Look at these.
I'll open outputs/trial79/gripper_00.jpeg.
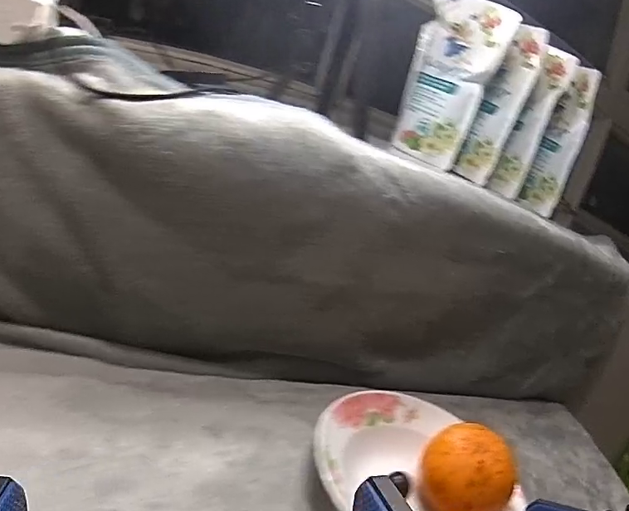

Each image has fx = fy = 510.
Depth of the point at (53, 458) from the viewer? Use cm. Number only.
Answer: 25.0
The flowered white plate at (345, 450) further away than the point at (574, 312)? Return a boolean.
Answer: False
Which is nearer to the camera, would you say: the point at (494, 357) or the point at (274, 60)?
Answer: point at (494, 357)
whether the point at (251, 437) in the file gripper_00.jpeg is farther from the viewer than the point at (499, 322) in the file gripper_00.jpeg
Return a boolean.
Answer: False
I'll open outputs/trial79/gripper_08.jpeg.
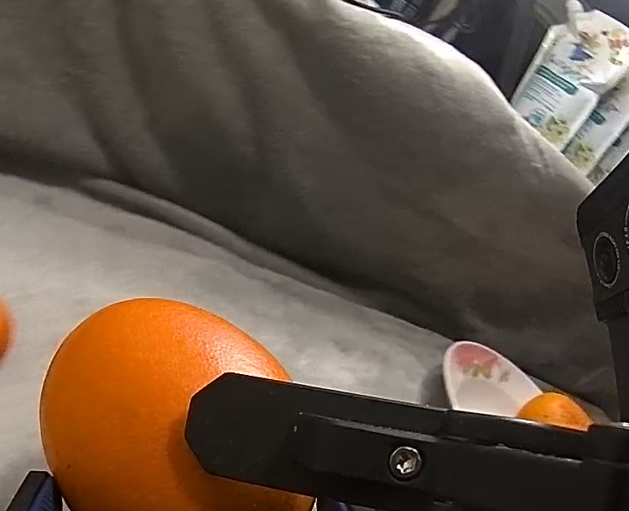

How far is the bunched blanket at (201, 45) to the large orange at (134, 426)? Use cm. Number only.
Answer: 25.4
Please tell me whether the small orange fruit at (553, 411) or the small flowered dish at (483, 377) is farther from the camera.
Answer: small flowered dish
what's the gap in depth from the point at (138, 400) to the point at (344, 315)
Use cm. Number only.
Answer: 28.1
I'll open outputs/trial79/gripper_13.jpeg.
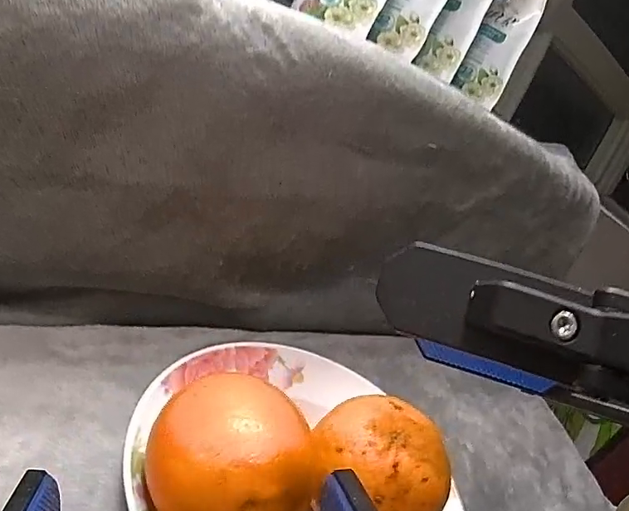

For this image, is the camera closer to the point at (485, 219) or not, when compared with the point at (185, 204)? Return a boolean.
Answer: False
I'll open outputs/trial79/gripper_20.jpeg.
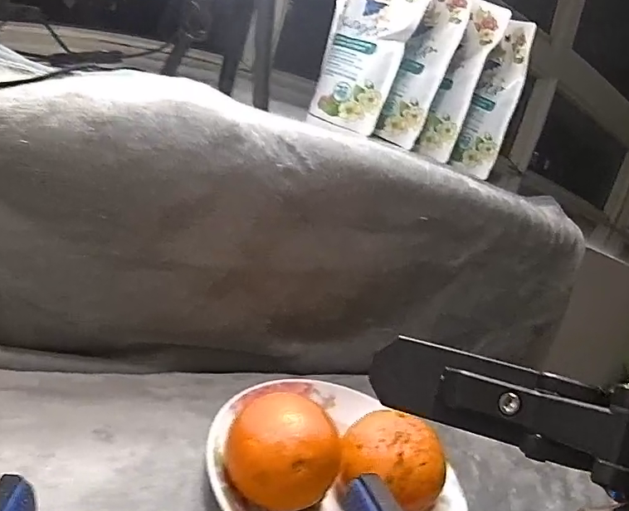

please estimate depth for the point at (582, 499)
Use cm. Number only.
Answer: 40.5
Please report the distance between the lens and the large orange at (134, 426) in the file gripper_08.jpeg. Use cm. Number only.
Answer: 9.1
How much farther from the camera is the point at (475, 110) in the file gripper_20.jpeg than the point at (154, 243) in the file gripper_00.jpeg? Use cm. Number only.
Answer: 31.0
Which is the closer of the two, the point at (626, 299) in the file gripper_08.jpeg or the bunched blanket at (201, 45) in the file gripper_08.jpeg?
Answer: point at (626, 299) in the file gripper_08.jpeg
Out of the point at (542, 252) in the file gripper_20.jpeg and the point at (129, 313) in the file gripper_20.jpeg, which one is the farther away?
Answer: point at (542, 252) in the file gripper_20.jpeg
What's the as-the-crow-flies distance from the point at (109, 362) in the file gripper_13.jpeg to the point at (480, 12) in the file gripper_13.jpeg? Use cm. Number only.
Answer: 48.6
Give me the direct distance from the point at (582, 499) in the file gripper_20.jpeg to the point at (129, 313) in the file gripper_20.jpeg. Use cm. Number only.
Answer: 44.2
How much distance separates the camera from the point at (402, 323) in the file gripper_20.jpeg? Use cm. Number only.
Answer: 46.3
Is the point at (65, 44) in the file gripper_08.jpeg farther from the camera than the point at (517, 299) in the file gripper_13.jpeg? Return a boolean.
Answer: True
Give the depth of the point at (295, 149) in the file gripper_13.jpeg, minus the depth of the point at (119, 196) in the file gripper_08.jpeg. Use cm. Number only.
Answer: -6.0
